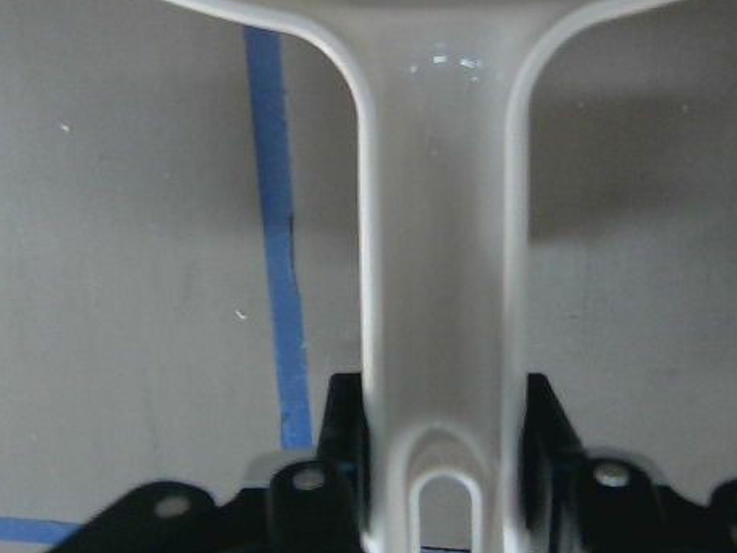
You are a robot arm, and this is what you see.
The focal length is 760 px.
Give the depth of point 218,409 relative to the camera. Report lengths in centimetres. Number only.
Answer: 25.2
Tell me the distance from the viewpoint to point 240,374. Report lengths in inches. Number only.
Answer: 9.7
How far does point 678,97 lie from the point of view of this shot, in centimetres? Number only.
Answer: 19.8
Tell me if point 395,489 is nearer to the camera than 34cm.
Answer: yes
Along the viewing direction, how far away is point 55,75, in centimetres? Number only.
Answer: 22.1
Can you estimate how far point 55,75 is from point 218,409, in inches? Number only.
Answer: 4.5
